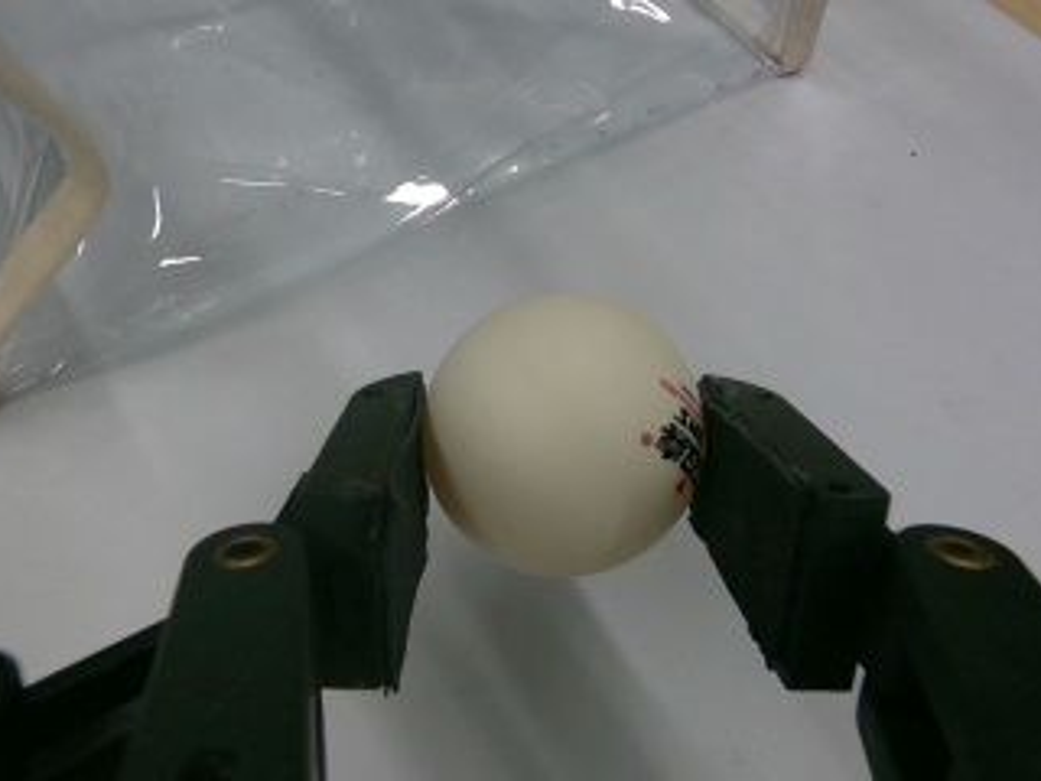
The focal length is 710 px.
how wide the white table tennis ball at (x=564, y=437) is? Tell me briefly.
The estimated width of the white table tennis ball at (x=564, y=437) is 3.2 centimeters.
